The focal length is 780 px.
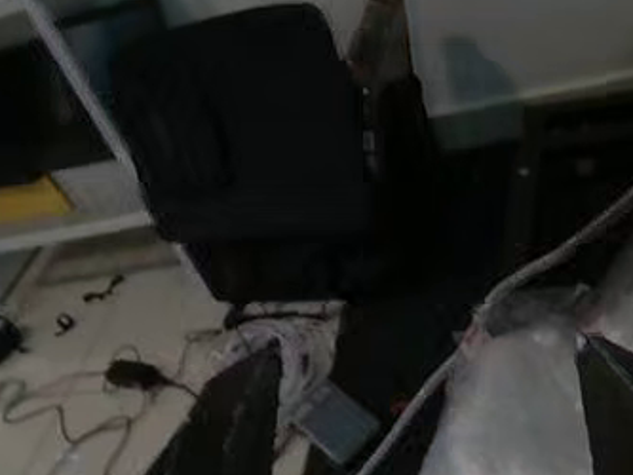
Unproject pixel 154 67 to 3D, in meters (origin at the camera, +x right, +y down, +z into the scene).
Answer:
(-0.213, -0.225, 1.055)

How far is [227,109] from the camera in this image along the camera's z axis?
3.376 ft

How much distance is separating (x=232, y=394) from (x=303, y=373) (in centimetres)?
101.9

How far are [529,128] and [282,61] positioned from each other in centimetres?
37.4

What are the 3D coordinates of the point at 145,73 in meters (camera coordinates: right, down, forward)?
(-0.228, -0.220, 1.068)

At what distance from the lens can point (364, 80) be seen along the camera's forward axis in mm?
959

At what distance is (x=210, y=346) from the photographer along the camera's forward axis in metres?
1.225

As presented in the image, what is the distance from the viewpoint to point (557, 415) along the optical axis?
712 mm

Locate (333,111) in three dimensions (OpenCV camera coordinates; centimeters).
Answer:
(2.2, -15.5, 95.9)

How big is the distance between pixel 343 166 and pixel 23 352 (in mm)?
742

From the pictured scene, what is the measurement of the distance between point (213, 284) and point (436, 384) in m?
0.439

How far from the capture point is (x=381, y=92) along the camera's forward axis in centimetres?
99.0

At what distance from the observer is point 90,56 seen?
1243 mm

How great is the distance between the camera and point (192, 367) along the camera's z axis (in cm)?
120.7

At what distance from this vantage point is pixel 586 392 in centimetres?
10.7

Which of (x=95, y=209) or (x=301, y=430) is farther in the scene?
(x=95, y=209)

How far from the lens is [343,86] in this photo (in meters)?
0.942

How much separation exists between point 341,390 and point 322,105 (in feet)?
1.219

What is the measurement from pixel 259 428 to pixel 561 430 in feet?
2.170
